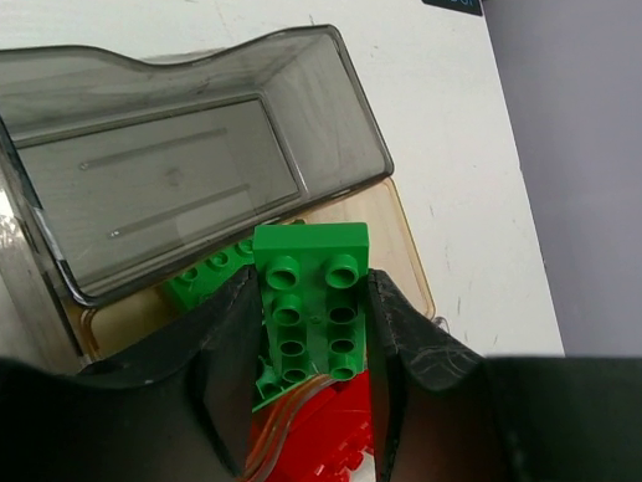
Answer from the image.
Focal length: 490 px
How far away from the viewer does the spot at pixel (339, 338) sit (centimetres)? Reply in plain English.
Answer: From the viewpoint of this photo, the spot at pixel (339, 338) is 15 centimetres away.
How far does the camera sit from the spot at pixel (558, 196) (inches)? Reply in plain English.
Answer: The camera is separated from the spot at pixel (558, 196) by 21 inches.
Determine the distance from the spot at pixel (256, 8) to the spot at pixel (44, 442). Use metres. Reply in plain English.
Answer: Taking depth into account, the spot at pixel (256, 8) and the spot at pixel (44, 442) are 0.29 metres apart.
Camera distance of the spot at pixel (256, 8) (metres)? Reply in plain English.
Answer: The depth of the spot at pixel (256, 8) is 0.29 metres.
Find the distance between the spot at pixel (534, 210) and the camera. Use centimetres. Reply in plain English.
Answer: From where the picture was taken, the spot at pixel (534, 210) is about 55 centimetres away.
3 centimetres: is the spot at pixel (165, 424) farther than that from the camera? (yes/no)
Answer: Yes.
